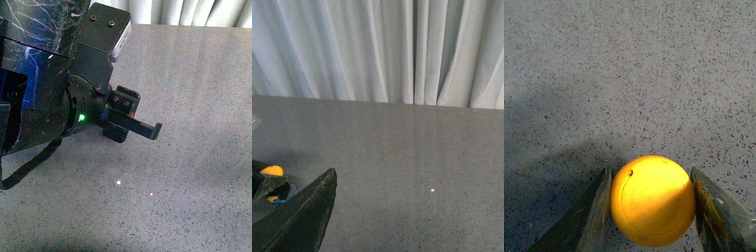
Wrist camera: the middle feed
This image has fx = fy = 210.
Input: By how much should the gripper move forward to bring its tips level with the yellow button @ 272,170?
Options: 110 mm | 184 mm | 306 mm | 66 mm
Output: 184 mm
Input: Does the yellow button @ 272,170 appear on the left or right relative to the tool tip?
Options: left | right
Output: left
